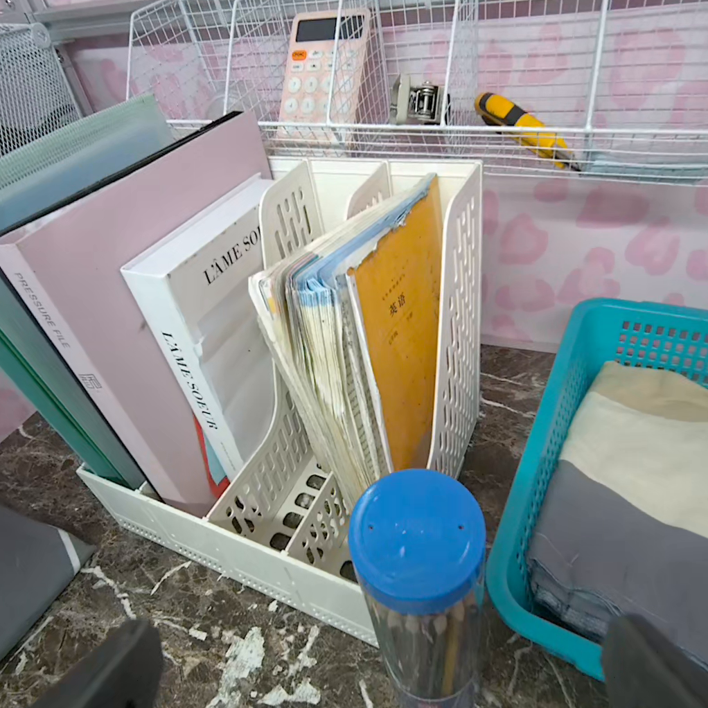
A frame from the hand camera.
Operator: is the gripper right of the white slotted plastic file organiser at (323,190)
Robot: Yes
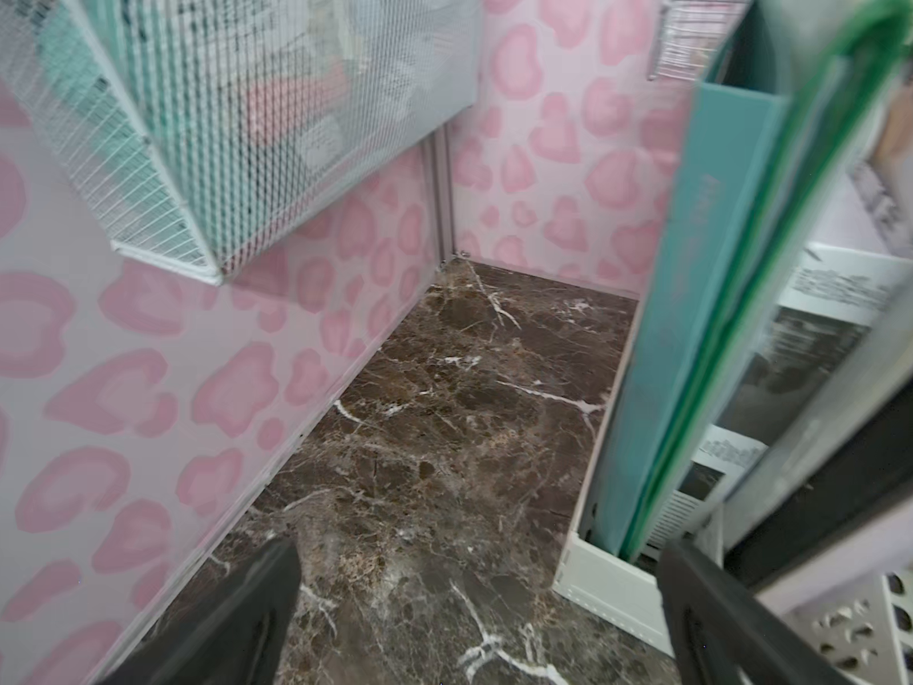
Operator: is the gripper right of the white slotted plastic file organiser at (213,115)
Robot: Yes
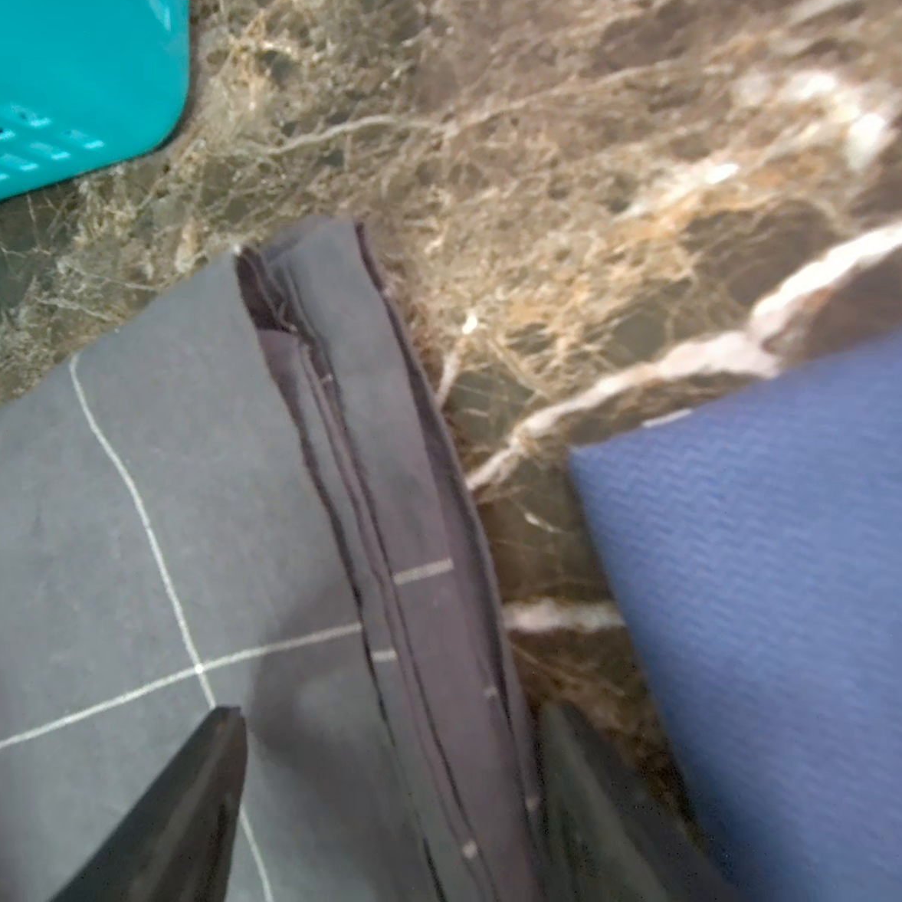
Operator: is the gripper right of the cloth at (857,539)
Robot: No
